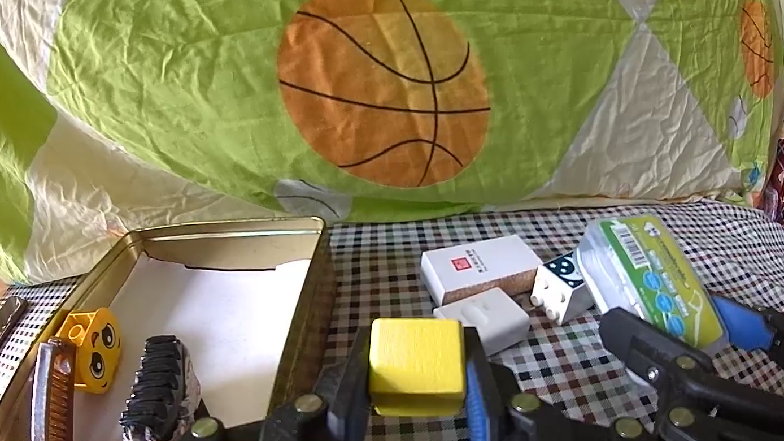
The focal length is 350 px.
1. How wide does the yellow block at (415, 354) measure? Roughly is fine.
27mm
2. how far away is the yellow block at (415, 354) from the camera in this shot
Roughly is fine.
98mm
